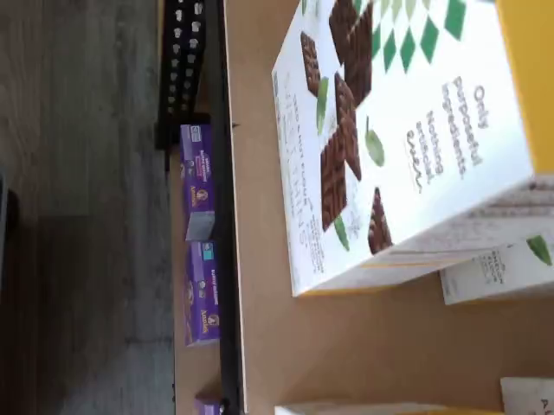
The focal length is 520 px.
Query: Does the taller box at (406, 148) or the point at (127, 319) sit farther from the camera?
(1) the point at (127, 319) (2) the taller box at (406, 148)
Result: 1
Query: please estimate depth for the point at (204, 170)
(1) 213.8 inches (2) 30.7 inches (3) 112.0 inches (4) 58.7 inches
Result: 2
Query: in the picture how much farther away the point at (396, 79) is than the point at (454, 86)
(1) 1.1 inches (2) 4.4 inches (3) 8.8 inches (4) 2.2 inches
Result: 1
Query: Compute the depth of the point at (173, 222) in camera coordinates.
(1) 38.4 inches (2) 16.3 inches (3) 10.7 inches (4) 25.1 inches
Result: 1
Query: I want to know how far the point at (112, 284) is from the camera.
(1) 82.2 inches (2) 175.1 inches (3) 38.6 inches
Result: 3
Query: What is the depth value of the point at (164, 281)?
(1) 20.1 inches (2) 10.2 inches (3) 78.2 inches (4) 39.6 inches
Result: 4
